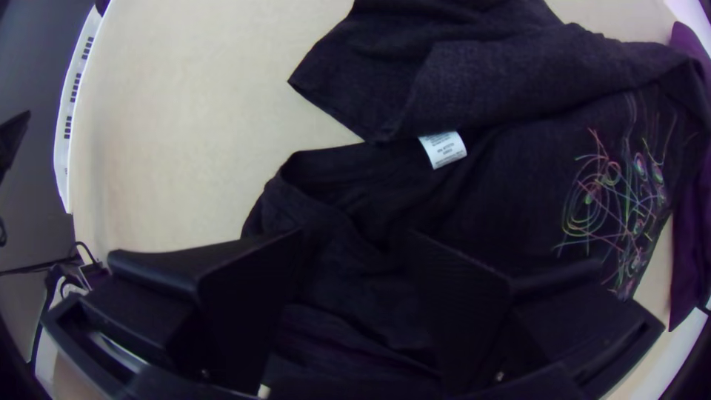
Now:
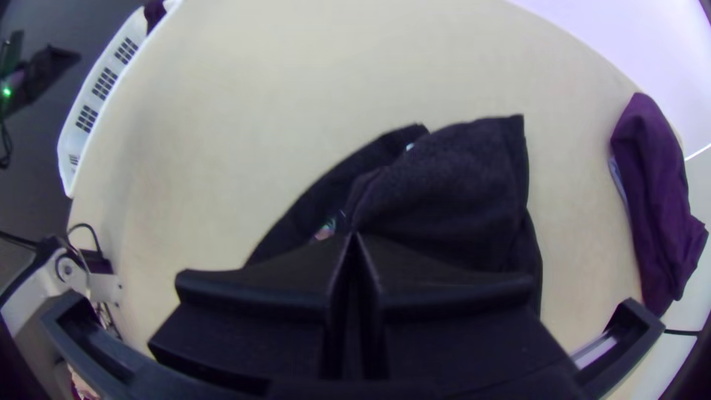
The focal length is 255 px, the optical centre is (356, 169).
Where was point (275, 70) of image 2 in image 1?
[188, 34]
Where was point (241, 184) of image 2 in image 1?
[170, 180]
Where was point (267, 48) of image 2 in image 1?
[183, 10]
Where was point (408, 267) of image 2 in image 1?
on the gripper
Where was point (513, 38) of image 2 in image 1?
out of view
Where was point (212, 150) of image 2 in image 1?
[145, 144]
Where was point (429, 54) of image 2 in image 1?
out of view
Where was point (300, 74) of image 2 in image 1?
[211, 30]
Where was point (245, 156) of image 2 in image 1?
[169, 147]
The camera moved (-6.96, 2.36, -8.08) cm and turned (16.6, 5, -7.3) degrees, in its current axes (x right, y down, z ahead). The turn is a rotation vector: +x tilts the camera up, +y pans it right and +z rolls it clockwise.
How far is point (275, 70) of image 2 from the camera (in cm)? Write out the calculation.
In image 1: (188, 34)
Lens distortion: too large to triangulate
Estimated depth ≈ 28.6 cm
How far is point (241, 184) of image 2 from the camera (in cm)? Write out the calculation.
In image 1: (170, 180)
Lens distortion: too large to triangulate
Estimated depth ≈ 24.8 cm
